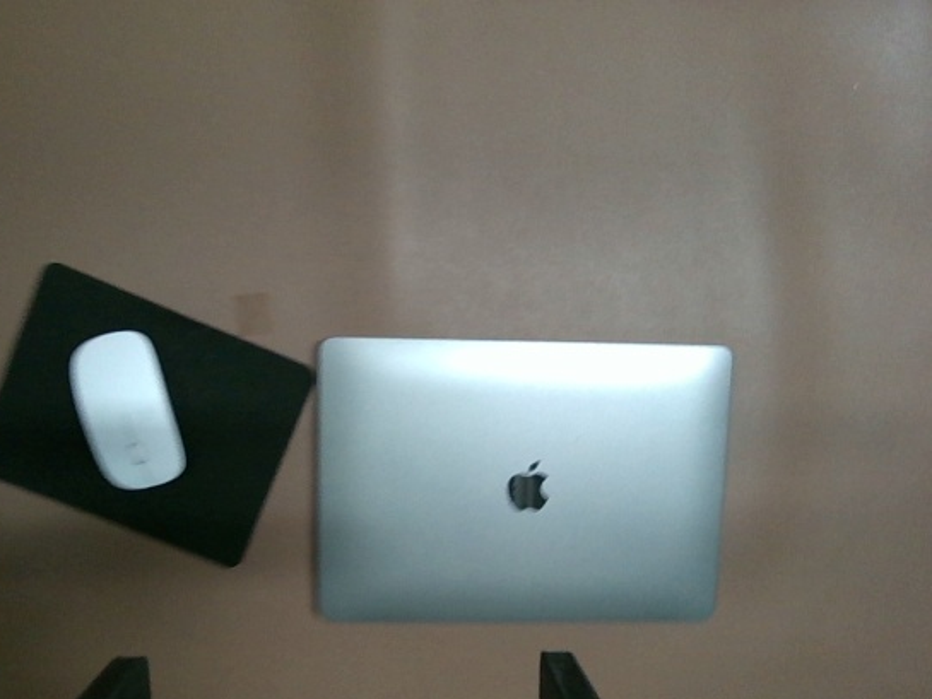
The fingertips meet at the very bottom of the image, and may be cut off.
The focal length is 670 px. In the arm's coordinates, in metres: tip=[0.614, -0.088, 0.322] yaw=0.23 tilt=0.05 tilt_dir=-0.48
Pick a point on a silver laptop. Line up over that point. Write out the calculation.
Silver laptop: at (505, 479)
Going straight down, the gripper lands at: (360, 451)
Error right in the image ≈ 0.105 m
Error up in the image ≈ -0.024 m
Image right, in the arm's axes = (cos(yaw), sin(yaw)) = (cos(0.23), sin(0.23)) = (0.974, 0.228)
Image up, in the arm's axes = (-sin(yaw), cos(yaw)) = (-0.228, 0.974)
Move = error right × image right + error up × image up = 0.105 × (0.974, 0.228) + (-0.024) × (-0.228, 0.974) = (0.108, 0.001) m
Target = tip + move = (0.614, -0.088) + (0.108, 0.001) = (0.722, -0.087) m
Distance to move = √(0.108² + 0.001²) = 0.108 m
Lined up already (within 0.02 m)? 0.108 ≥ 0.02, so no
